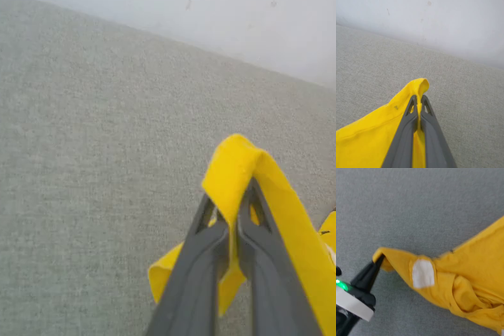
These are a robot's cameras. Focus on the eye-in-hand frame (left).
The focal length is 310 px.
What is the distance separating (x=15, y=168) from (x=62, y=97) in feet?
0.223

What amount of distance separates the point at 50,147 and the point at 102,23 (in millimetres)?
187

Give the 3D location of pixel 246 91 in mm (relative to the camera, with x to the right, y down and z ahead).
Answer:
(85, -85, 334)

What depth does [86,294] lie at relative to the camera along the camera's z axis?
0.159 m

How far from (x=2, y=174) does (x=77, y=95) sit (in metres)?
0.081

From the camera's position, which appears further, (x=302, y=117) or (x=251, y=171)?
(x=302, y=117)

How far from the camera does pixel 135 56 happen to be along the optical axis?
305 millimetres

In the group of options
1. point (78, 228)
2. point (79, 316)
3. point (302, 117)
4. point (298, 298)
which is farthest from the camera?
point (302, 117)

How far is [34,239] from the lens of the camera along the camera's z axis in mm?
168

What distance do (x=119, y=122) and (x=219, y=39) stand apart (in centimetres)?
35.9

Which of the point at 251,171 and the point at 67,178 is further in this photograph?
the point at 67,178

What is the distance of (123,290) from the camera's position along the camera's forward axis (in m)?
0.164

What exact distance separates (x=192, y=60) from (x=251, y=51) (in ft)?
0.801

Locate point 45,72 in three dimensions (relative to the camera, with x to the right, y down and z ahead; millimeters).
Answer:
(-85, -69, 248)

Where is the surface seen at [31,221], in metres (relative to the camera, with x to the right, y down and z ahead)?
(-0.065, 0.027, 0.173)

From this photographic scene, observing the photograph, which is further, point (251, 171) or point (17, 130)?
point (17, 130)

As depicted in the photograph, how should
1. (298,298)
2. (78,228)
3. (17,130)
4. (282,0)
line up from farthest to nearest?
(282,0)
(17,130)
(78,228)
(298,298)

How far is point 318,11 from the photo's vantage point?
474mm

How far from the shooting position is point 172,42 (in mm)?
359

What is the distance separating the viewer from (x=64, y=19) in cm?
31.2

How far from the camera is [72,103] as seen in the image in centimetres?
23.4

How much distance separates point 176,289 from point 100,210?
0.406 feet

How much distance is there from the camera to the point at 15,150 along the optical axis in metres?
0.196
